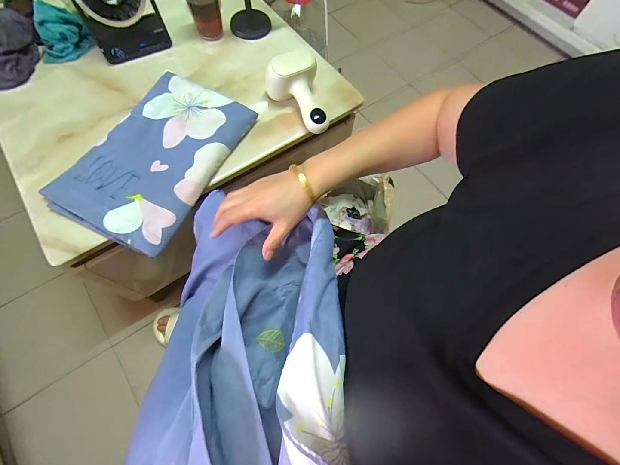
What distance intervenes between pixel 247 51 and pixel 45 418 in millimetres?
1134

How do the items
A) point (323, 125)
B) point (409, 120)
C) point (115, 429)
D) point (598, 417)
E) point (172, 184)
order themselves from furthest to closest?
point (115, 429), point (323, 125), point (172, 184), point (409, 120), point (598, 417)

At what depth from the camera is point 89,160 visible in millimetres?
599

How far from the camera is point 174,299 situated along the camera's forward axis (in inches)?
36.83

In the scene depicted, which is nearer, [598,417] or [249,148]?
[598,417]

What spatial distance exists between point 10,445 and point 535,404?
3.897ft

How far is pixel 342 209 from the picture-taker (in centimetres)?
93.1

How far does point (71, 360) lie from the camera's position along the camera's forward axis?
1007 millimetres

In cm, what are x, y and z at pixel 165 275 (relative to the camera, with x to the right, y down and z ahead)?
(-46.0, 13.7, 94.5)

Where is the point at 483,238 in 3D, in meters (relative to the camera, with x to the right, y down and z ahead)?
(0.185, 0.007, 0.318)

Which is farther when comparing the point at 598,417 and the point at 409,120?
the point at 409,120

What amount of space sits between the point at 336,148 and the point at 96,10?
0.654m

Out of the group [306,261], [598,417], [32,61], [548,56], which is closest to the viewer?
[598,417]

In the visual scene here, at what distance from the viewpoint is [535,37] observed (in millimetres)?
1572

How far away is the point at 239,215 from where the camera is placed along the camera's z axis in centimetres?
39.6

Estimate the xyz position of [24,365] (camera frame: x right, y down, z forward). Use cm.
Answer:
(-88.8, 41.2, 92.4)

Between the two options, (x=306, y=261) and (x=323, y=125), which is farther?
(x=323, y=125)

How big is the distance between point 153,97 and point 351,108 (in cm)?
45.5

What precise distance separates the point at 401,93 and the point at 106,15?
1140 mm

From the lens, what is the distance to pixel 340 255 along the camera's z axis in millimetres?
500

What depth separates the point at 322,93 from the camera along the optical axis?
0.732 meters

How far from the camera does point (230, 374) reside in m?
0.341

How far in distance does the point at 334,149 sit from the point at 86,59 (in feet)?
2.408
